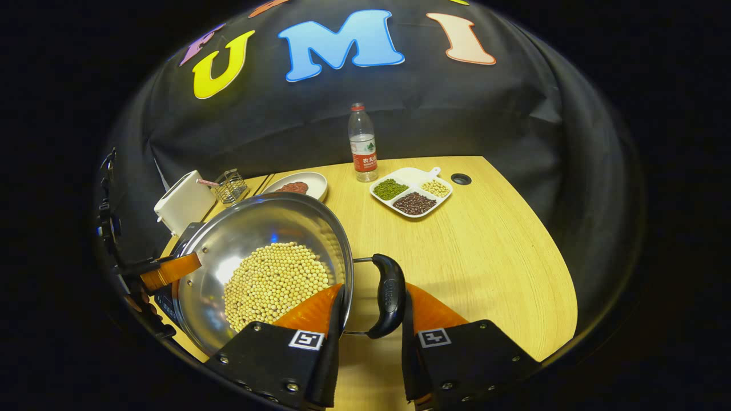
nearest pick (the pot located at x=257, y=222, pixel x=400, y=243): pot located at x=257, y=222
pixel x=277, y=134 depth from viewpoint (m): 0.504
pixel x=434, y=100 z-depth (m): 0.405
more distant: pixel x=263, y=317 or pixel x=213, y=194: pixel x=213, y=194
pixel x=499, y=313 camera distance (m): 0.165
